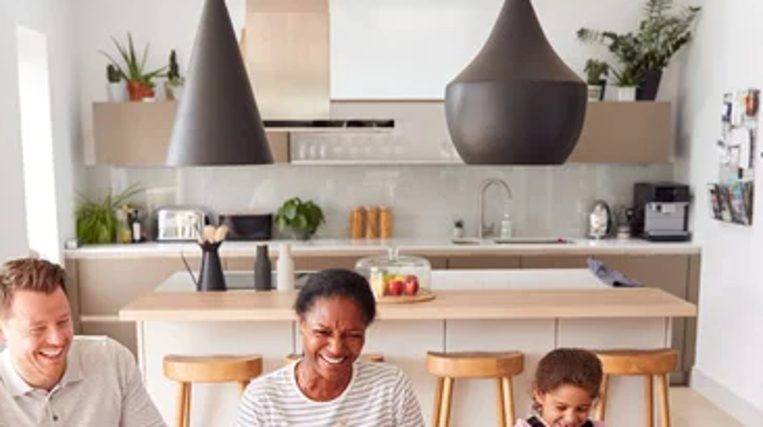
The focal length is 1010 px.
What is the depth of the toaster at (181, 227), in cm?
731.2
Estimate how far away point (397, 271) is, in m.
4.551
